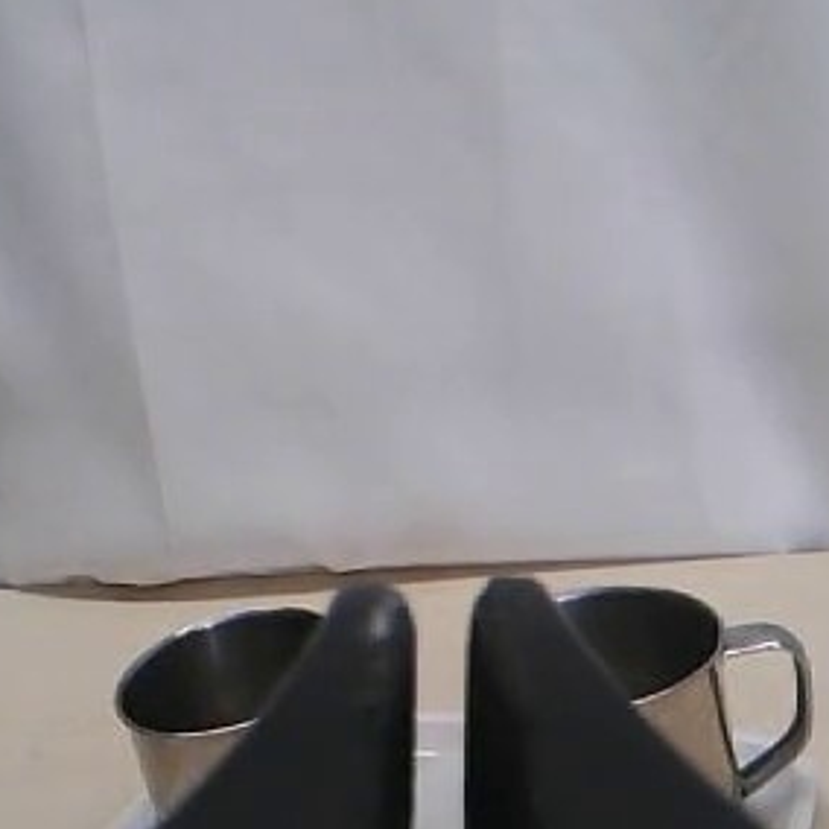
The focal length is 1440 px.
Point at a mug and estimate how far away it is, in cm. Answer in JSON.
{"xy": [664, 646], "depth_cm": 50.0}
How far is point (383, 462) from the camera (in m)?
0.725
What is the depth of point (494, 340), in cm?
68.8
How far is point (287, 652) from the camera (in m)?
0.545
